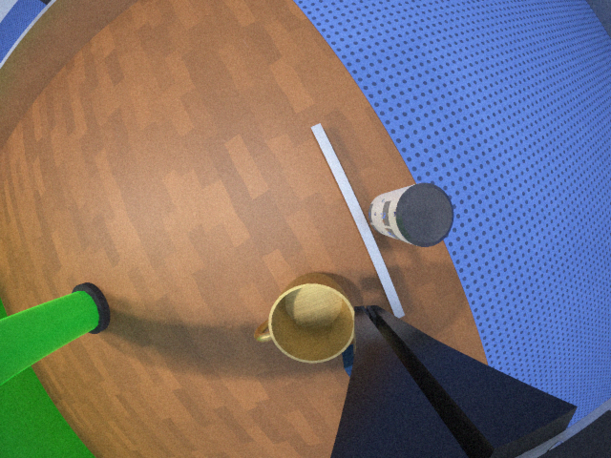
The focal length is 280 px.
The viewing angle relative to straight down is 4°.
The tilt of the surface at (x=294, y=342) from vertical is 4°.
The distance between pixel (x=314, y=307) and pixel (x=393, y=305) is 10.1 cm.
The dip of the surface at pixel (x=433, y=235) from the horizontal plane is 1°.
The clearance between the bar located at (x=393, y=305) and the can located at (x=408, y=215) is 0.6 cm.
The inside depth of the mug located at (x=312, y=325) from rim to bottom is 7.5 cm.
